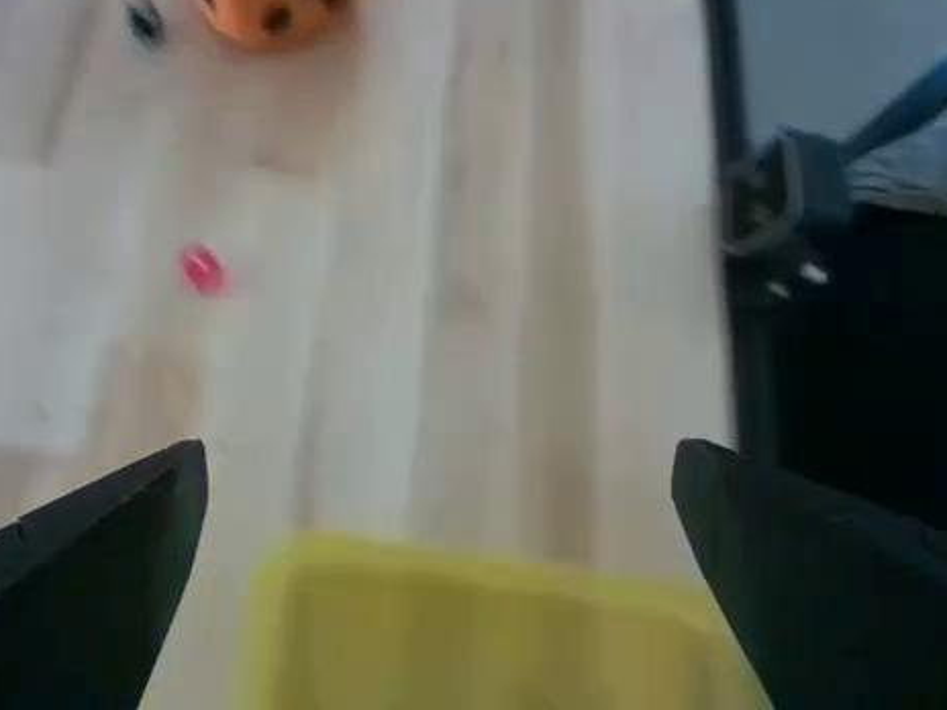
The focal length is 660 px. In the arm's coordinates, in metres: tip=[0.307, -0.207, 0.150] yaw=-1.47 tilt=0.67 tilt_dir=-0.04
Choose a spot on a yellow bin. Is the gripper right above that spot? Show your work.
Yellow bin: at (394, 627)
Spot straight below the gripper: (365, 521)
Gap right in the picture ≈ 0.011 m
Gap up in the picture ≈ -0.040 m
Picture right, in the arm's axes = (cos(yaw), sin(yaw)) = (cos(-1.47), sin(-1.47)) = (0.101, -0.995)
Picture up, in the arm's axes = (-sin(yaw), cos(yaw)) = (0.995, 0.101)
Move = gap right × picture right + gap up × picture up = 0.011 × (0.101, -0.995) + (-0.040) × (0.995, 0.101) = (-0.039, -0.015) m
New position = tip + move = (0.307, -0.207) + (-0.039, -0.015) = (0.268, -0.222) m
Distance to move = √((-0.039)² + (-0.015)²) = 0.042 m
Lined up (within 0.02 m)? 0.042 ≥ 0.02, so no
